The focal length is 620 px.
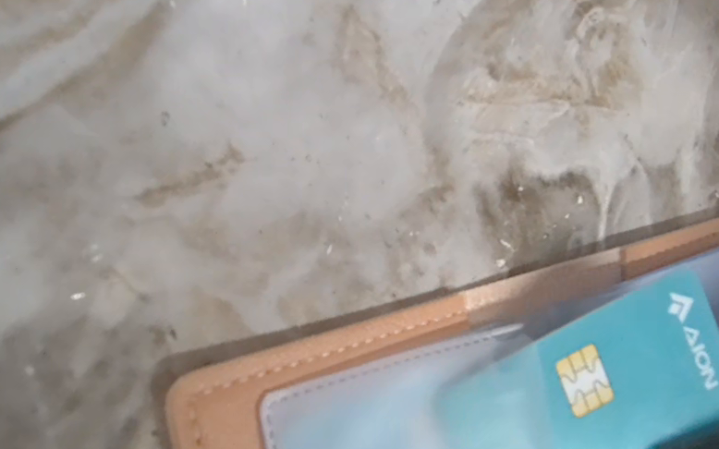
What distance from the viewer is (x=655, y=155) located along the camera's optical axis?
0.512ft

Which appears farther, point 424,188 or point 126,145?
point 424,188

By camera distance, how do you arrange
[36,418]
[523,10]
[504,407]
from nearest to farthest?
[36,418], [504,407], [523,10]

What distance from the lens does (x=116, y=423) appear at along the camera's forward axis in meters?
0.09

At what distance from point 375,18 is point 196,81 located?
0.122ft

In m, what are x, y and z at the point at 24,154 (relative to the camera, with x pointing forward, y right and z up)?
(0.087, -0.048, 0.009)

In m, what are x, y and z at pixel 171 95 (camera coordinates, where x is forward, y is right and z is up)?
(0.098, -0.030, 0.018)

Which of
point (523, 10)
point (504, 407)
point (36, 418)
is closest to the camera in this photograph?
point (36, 418)

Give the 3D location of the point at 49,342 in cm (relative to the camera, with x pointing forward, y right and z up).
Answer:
(8.5, -4.4, -1.6)

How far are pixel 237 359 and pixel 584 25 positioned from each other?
106 millimetres

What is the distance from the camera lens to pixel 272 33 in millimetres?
108

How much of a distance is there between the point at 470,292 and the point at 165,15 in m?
0.07

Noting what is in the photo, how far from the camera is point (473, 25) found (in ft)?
0.43

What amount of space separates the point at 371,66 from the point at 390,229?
0.093 ft

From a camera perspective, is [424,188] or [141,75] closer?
[141,75]

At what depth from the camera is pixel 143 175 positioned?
95 millimetres

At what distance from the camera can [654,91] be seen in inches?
6.23

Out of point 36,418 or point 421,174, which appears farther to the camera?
point 421,174

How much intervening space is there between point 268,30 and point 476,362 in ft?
0.22

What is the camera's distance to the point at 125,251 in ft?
0.30

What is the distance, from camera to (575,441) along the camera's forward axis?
0.12 m

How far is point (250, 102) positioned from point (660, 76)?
0.350 feet

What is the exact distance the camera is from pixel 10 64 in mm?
87
